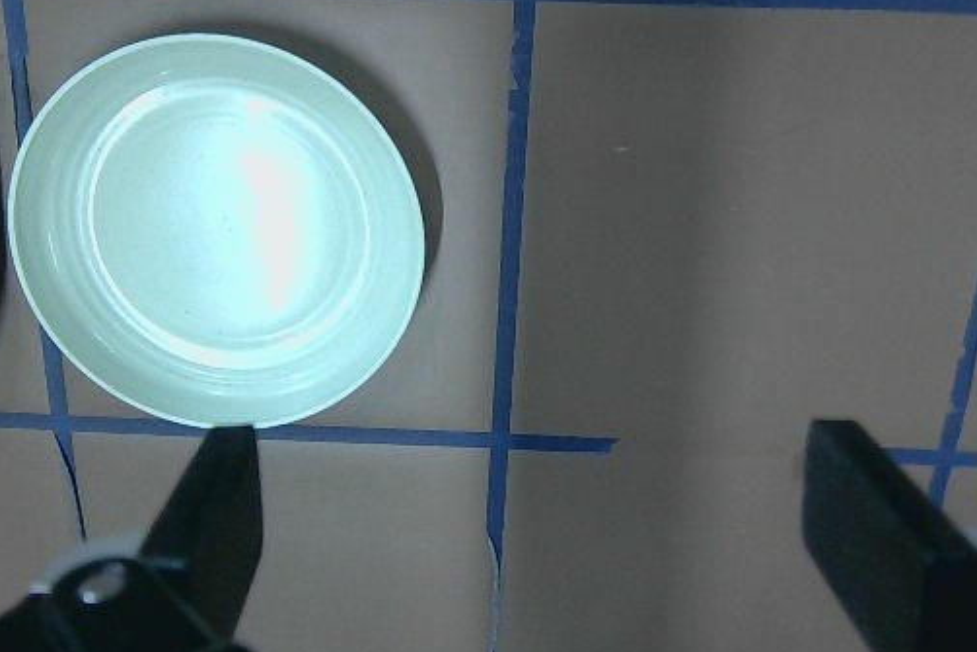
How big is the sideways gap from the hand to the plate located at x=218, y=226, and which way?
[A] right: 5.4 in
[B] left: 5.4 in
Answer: [B]
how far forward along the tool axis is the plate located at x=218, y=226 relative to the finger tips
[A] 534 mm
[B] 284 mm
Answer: [B]
